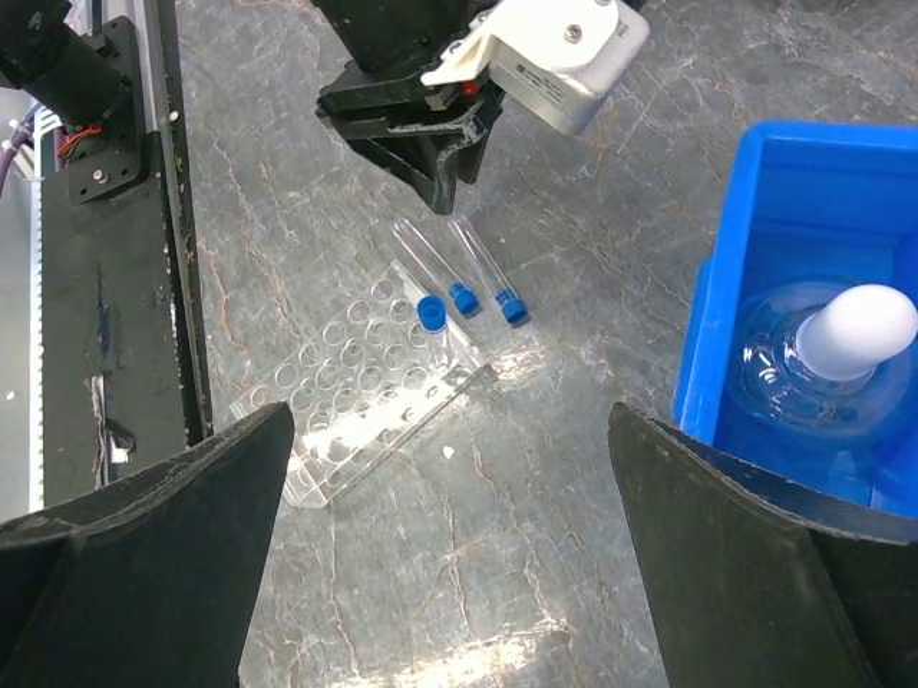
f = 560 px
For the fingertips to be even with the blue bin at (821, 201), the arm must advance 5.7 in.
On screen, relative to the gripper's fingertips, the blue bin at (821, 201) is higher.
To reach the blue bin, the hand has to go right.
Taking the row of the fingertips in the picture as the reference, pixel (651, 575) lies below it.
